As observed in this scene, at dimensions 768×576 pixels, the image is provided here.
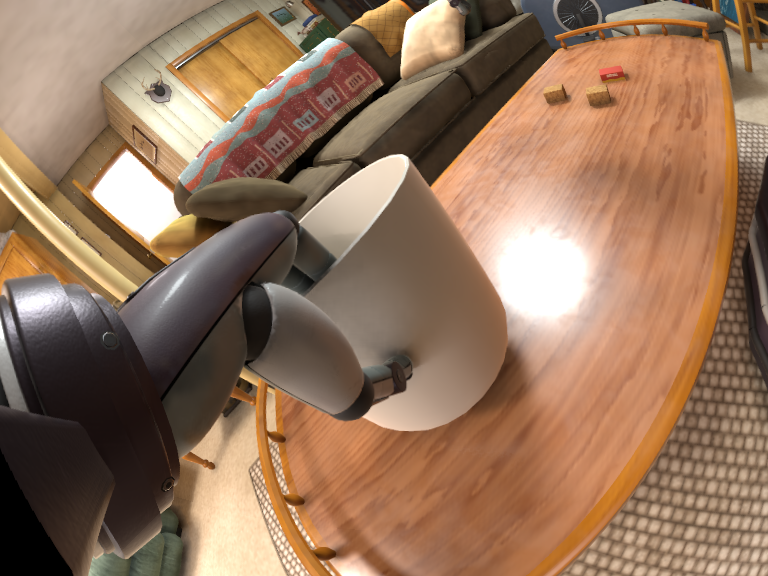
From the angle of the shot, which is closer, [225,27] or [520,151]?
[520,151]

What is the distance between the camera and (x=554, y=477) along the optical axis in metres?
0.190

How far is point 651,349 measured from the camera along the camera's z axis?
192 mm

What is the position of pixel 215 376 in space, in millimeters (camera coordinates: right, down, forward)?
(-38, 20, 60)

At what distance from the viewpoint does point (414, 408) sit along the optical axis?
210 millimetres

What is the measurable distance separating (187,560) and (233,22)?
446.1cm

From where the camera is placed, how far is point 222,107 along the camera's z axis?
2348 mm

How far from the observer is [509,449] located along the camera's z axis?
0.231 metres

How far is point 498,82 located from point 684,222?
1.037 m

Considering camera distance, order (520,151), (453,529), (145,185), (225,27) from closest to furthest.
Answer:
(453,529) → (520,151) → (225,27) → (145,185)

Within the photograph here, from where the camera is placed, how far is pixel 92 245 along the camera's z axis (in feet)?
6.518

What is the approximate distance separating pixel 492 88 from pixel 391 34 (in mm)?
610

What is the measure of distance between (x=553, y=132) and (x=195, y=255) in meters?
0.578

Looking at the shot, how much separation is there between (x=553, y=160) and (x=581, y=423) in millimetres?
387

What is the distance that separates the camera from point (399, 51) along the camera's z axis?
1.184 m

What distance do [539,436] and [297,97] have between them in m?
1.329

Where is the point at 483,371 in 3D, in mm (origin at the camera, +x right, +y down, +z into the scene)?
(75, 63, 219)

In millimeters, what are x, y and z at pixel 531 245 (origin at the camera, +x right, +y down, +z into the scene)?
(182, -53, 349)

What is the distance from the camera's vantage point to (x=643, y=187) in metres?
0.272

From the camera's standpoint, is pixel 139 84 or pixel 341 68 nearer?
pixel 341 68

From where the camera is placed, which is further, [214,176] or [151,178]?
[151,178]

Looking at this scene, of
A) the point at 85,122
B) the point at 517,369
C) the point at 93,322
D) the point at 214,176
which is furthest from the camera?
the point at 85,122

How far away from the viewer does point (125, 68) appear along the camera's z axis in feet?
5.170
